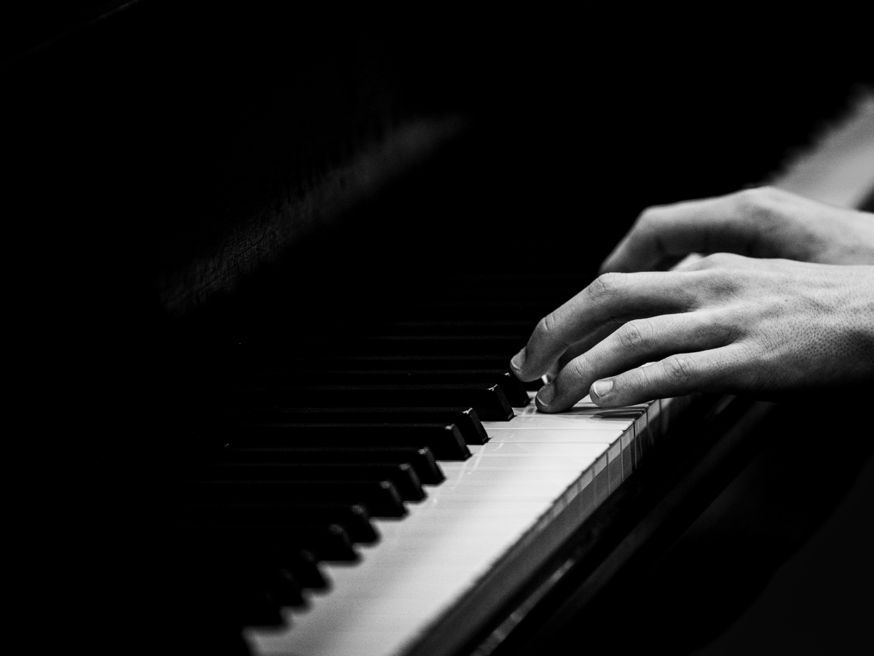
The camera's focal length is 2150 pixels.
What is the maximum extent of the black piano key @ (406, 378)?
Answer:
90 mm
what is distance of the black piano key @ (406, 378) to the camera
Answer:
736 mm
